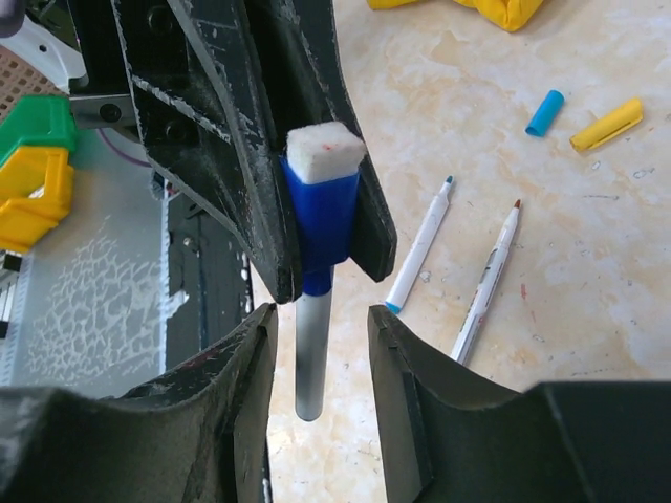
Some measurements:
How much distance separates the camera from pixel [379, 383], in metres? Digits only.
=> 0.109
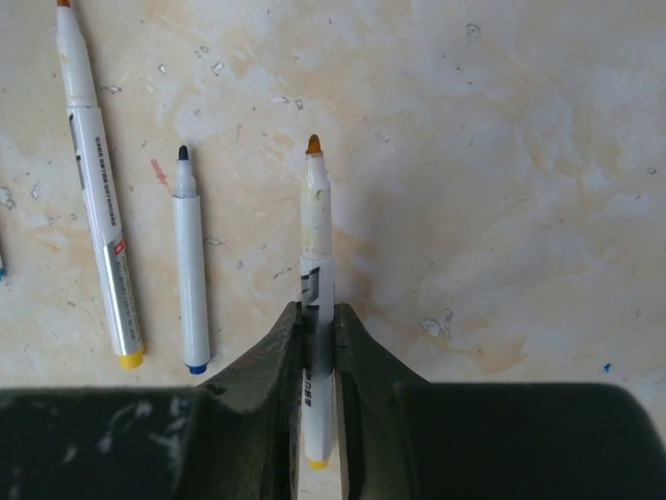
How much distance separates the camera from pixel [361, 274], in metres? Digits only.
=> 0.146
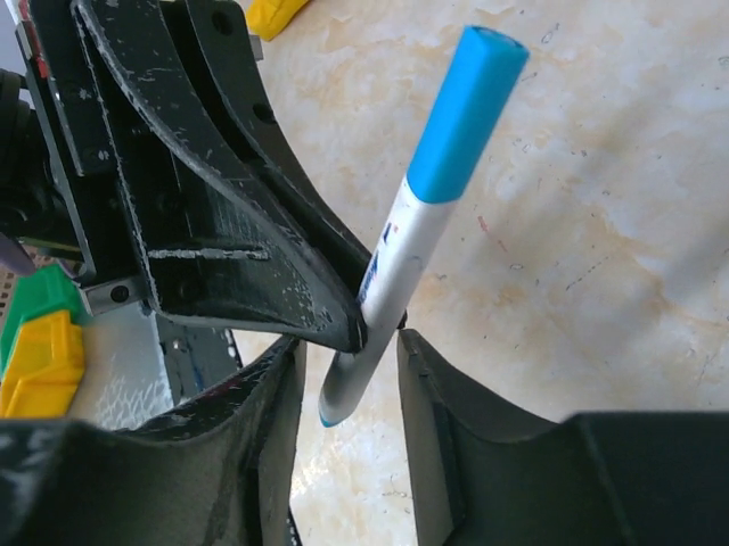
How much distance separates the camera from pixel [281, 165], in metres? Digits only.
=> 0.133
